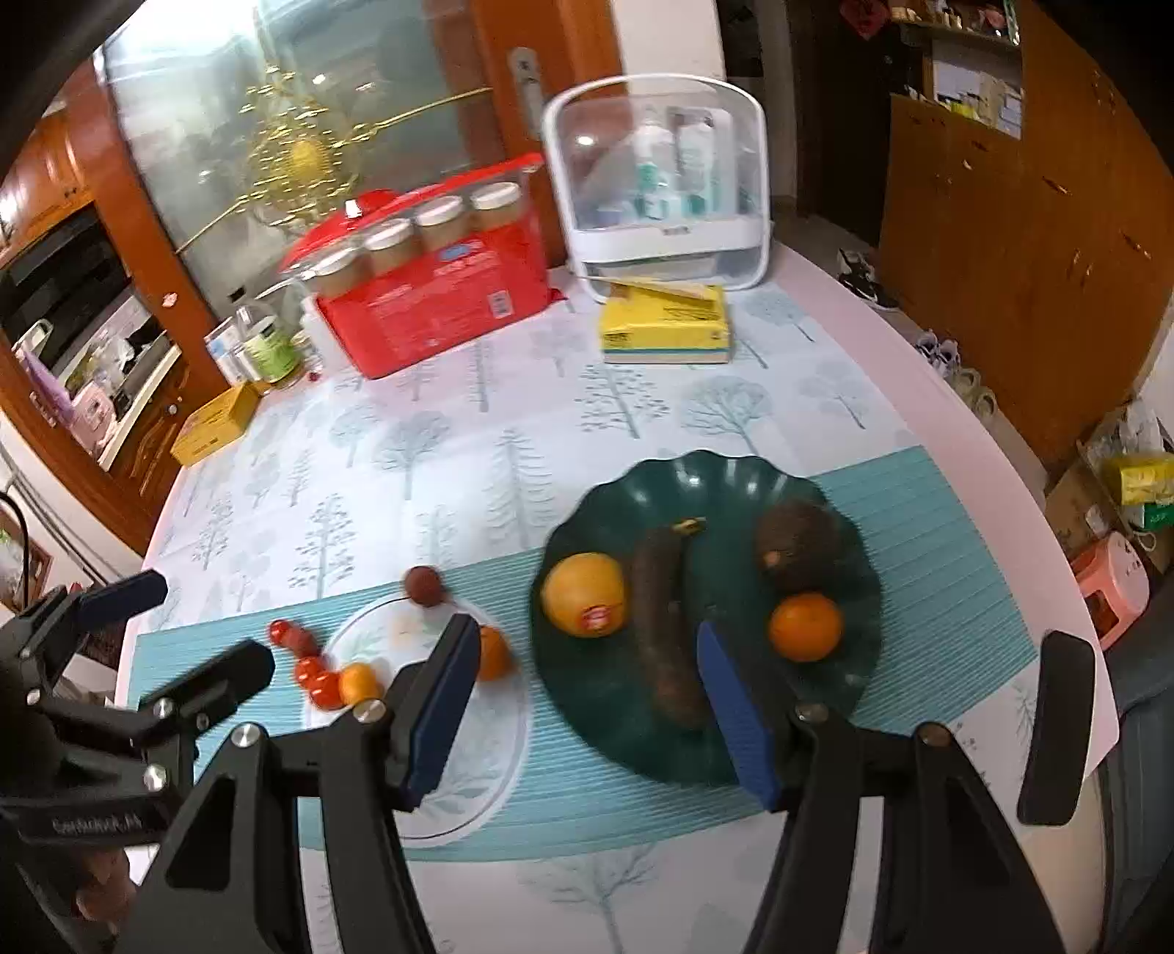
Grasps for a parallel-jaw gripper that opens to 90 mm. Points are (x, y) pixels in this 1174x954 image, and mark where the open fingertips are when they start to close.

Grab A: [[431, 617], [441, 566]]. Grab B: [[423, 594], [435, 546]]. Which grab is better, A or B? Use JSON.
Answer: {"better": "A", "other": "finger_hits_object"}

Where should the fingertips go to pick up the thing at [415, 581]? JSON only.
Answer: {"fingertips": [[408, 615], [452, 566]]}

